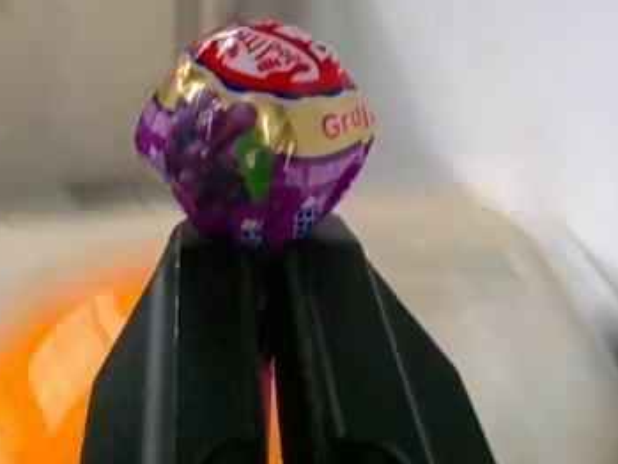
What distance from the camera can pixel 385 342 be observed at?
72mm

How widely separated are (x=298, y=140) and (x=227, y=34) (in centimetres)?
1.8

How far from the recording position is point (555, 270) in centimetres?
67.4

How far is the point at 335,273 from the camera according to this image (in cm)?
7.8

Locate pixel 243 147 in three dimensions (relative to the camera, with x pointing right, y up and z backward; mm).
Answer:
(-7, 9, -77)

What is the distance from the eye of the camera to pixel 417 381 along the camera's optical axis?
0.070 meters

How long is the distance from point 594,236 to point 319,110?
0.640 meters

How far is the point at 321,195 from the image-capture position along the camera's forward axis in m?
0.081

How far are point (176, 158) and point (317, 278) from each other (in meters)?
0.021

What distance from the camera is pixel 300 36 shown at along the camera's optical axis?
0.279 ft

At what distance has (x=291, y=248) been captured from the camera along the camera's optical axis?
0.267 feet

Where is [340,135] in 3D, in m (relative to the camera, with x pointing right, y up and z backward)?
(0.003, 0.011, -0.081)

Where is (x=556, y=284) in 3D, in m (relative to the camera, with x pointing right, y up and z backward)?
(0.216, -0.044, -0.653)

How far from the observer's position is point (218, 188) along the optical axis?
79mm

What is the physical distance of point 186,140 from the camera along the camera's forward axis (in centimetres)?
7.9
